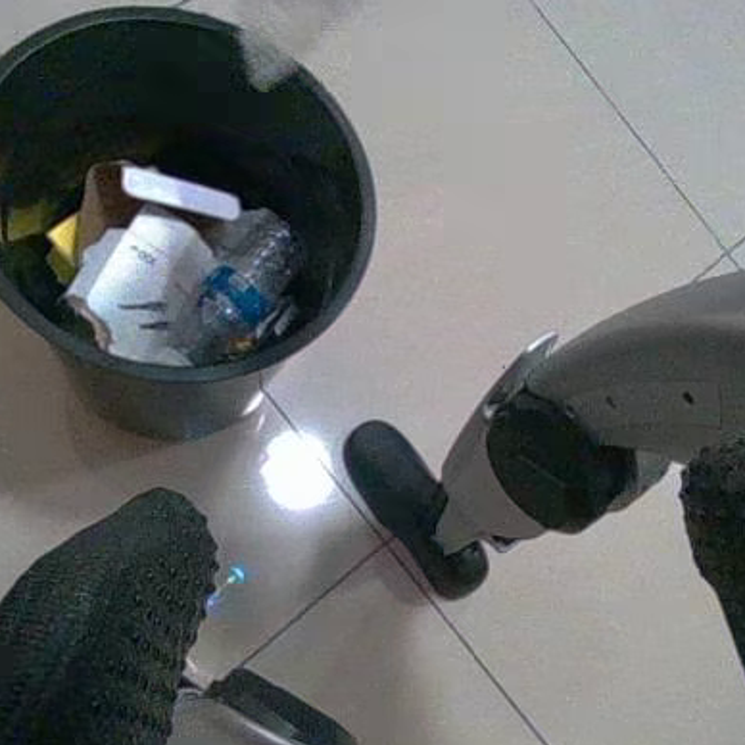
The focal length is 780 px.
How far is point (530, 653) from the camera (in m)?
0.73
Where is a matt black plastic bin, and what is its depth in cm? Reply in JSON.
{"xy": [141, 85], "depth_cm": 54.2}
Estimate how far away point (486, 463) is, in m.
0.45
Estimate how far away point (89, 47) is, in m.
0.49
